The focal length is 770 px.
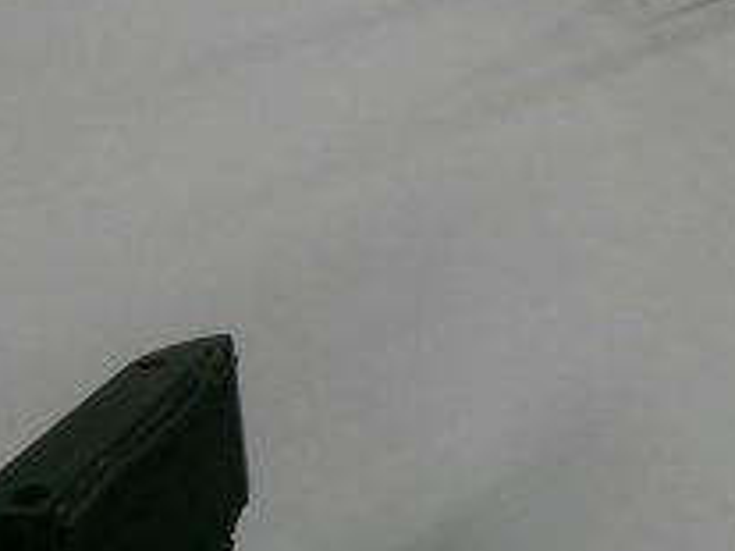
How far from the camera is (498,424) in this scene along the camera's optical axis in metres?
0.17

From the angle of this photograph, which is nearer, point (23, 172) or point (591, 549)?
point (591, 549)

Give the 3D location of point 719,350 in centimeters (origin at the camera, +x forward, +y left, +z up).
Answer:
(17.8, -8.6, -1.8)

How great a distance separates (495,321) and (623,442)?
0.139ft

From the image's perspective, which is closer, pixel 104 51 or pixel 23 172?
pixel 23 172

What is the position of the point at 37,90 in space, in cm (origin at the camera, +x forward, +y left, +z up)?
(24.5, 9.4, 5.3)

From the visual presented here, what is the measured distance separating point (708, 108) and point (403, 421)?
15.5 centimetres

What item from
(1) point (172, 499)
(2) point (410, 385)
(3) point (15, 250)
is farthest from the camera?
(3) point (15, 250)

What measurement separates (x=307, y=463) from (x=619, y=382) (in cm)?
7.3

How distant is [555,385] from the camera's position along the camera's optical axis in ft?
0.56

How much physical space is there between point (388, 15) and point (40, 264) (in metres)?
0.14

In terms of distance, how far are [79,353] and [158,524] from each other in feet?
0.37

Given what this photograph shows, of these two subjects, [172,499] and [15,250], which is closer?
[172,499]

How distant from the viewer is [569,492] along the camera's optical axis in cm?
15.4

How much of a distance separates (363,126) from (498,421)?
107 mm

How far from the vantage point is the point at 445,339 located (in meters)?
0.18

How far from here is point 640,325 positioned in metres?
0.18

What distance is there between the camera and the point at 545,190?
21.6 centimetres

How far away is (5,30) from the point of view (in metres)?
0.27

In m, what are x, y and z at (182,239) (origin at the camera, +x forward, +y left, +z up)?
(0.204, 0.045, 0.009)

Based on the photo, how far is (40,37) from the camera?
263mm

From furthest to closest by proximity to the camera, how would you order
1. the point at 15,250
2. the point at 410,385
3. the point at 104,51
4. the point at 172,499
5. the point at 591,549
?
the point at 104,51, the point at 15,250, the point at 410,385, the point at 591,549, the point at 172,499

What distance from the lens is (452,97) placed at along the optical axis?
0.803 ft
